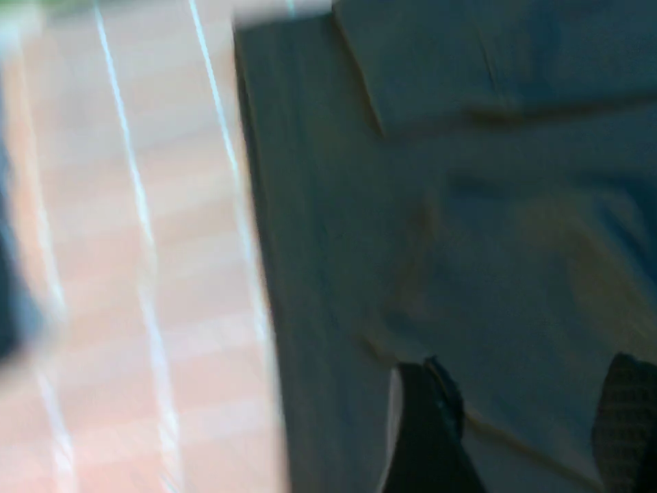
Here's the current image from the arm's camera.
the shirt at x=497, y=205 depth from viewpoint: 26.5 centimetres
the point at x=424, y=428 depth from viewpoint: 9.4 centimetres
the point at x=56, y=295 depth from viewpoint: 26.9 centimetres
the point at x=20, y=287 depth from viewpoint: 27.1 centimetres
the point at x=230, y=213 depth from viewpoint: 27.3 centimetres
